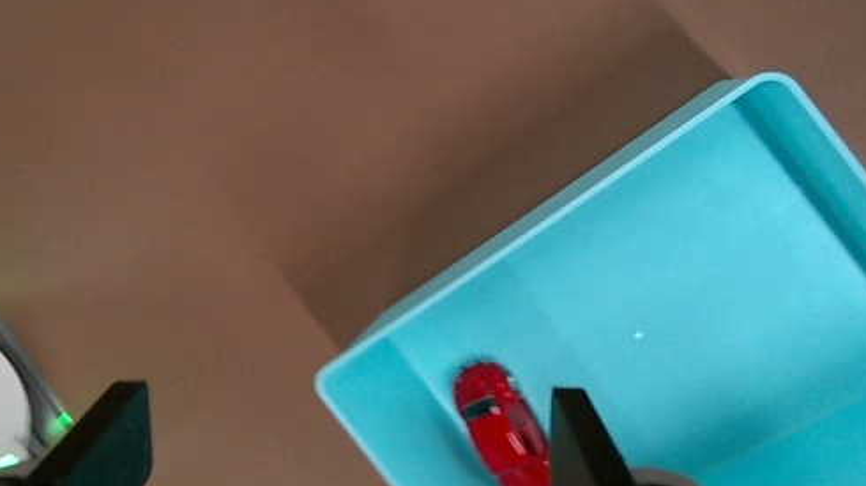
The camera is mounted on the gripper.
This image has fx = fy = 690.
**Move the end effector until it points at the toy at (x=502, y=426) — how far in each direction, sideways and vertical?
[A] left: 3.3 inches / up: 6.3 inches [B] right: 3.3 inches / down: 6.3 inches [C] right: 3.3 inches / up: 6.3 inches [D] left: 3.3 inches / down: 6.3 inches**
[B]

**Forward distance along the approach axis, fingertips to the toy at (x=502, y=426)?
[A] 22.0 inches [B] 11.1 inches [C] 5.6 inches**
[B]

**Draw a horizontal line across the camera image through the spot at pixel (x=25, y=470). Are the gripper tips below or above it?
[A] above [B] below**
[A]

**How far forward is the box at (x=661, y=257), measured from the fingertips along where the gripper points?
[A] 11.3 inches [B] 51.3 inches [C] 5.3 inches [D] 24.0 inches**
[A]

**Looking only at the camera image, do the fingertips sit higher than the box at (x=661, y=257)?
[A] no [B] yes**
[A]

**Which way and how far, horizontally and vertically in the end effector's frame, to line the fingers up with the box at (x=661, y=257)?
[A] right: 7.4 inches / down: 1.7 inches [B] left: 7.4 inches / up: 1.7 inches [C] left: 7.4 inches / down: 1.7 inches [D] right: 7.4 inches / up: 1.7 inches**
[A]

